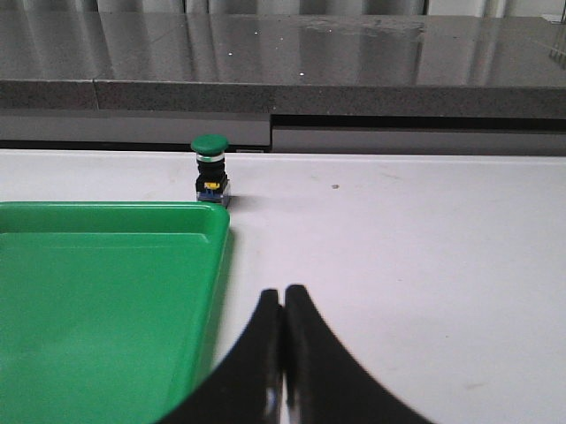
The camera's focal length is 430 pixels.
**From where this photo was taken, how far away is the point at (x=118, y=246)?**
41.3 cm

**Let me know the depth of the point at (x=137, y=334).**
32.3 cm

**Does the camera see the point at (x=95, y=341) at a greater distance than the point at (x=279, y=321)? (yes/no)**
Yes

